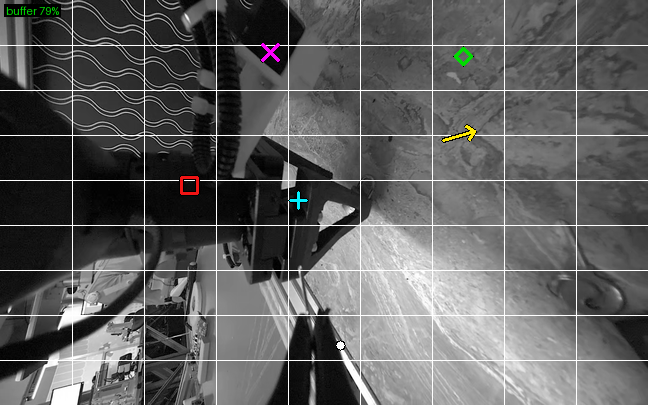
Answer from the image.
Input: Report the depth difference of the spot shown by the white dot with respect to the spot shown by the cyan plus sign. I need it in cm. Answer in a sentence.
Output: How much farther the spot shown by the white dot is than the spot shown by the cyan plus sign from the camera: 9.4 centimetres.
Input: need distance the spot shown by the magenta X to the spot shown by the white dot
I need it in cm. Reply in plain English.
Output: Straight-line distance, the spot shown by the magenta X to the spot shown by the white dot: 24.7 centimetres.
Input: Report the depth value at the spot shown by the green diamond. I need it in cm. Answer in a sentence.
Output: The spot shown by the green diamond lies at roughly 16.4 centimetres from the camera.
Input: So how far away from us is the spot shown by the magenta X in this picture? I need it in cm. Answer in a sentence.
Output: Looking through the camera, the spot shown by the magenta X is about 11.8 centimetres away.
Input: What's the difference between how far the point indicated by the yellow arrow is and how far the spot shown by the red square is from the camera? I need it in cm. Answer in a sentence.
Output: With the spot shown by the red square set to zero depth, the point indicated by the yellow arrow sits at 2.9 centimetres.
